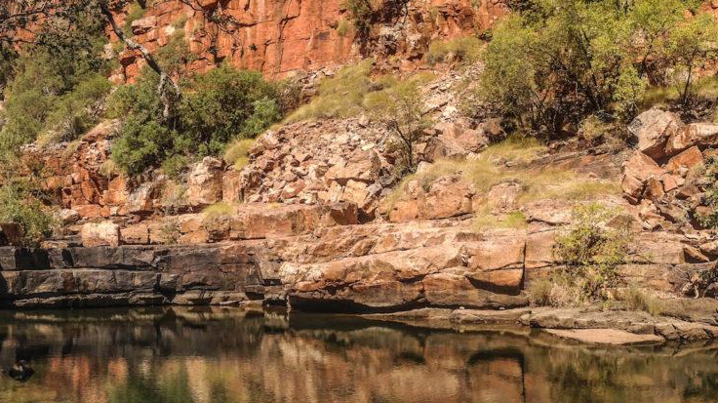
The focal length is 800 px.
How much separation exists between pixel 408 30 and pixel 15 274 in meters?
24.7

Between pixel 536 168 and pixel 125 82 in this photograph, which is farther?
pixel 125 82

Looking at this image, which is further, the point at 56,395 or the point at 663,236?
the point at 663,236

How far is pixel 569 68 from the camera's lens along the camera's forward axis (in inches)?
1256

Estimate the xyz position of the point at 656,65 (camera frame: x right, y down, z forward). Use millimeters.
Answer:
(11864, -5416, 31517)

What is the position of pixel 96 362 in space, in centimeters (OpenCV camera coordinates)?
(-635, 390, 1964)

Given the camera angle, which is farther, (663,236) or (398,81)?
(398,81)

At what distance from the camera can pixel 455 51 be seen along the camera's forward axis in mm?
42819

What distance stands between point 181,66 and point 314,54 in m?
8.31

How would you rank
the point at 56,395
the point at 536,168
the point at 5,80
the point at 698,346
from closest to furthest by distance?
the point at 56,395 → the point at 698,346 → the point at 536,168 → the point at 5,80

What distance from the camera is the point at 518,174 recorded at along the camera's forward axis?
94.5ft

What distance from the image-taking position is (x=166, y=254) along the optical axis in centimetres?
3287

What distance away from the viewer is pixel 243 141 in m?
44.4

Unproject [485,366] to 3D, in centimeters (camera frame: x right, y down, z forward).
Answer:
(284, 370, 1777)

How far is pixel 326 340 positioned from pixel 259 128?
981 inches

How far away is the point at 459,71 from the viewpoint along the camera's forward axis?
40411mm

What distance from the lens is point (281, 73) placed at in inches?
2075

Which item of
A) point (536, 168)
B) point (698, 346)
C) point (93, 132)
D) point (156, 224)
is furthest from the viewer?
point (93, 132)

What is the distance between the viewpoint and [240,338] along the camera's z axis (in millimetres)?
23295

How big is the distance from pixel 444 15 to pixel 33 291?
26055 mm

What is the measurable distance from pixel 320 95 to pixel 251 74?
483 cm

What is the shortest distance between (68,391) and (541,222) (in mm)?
14600

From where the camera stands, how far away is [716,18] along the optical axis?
32.2m
